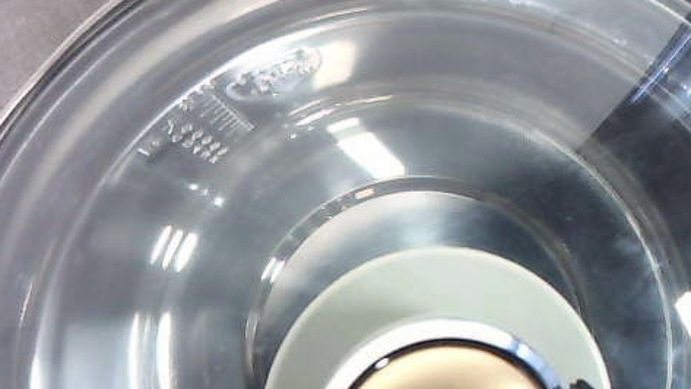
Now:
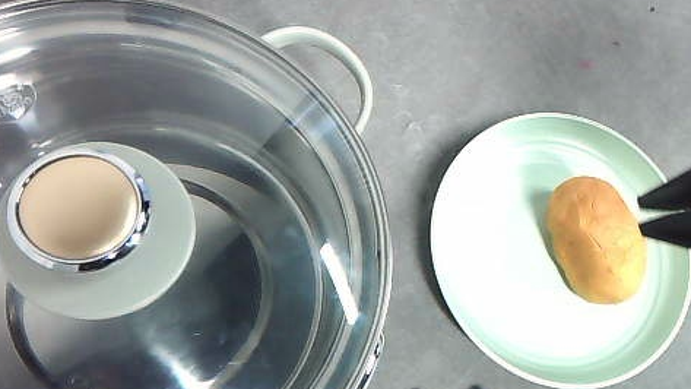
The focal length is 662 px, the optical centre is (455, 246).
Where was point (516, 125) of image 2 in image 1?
out of view
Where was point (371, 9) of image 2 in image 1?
out of view
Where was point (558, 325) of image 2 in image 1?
out of view
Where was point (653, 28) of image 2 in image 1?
out of view
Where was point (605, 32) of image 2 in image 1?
out of view
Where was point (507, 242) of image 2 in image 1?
out of view
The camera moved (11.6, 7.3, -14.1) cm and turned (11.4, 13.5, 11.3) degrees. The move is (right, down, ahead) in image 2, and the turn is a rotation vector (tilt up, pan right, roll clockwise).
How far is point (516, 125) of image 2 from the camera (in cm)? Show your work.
Match in image 1: out of view, so can't triangulate
Depth by eye ≈ 49.0 cm
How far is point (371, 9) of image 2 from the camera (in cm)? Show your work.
Match in image 1: out of view, so can't triangulate
Depth by eye ≈ 50.7 cm
